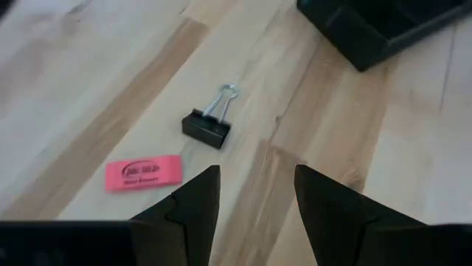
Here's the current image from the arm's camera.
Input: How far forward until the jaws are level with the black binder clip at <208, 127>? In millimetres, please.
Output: 70 millimetres
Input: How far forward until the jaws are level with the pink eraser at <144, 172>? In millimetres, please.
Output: 47 millimetres
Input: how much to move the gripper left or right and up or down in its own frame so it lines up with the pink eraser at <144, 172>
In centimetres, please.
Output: 7.4 centimetres to the left; 2.4 centimetres down
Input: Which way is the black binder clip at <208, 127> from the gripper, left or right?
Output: left
